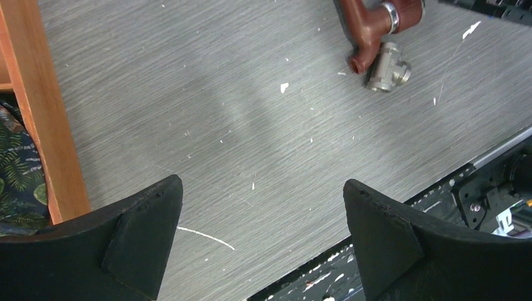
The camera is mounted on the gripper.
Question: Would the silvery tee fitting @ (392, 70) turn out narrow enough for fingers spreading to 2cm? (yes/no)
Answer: No

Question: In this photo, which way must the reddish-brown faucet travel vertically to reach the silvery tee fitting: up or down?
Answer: down

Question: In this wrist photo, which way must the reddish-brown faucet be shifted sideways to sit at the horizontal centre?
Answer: left

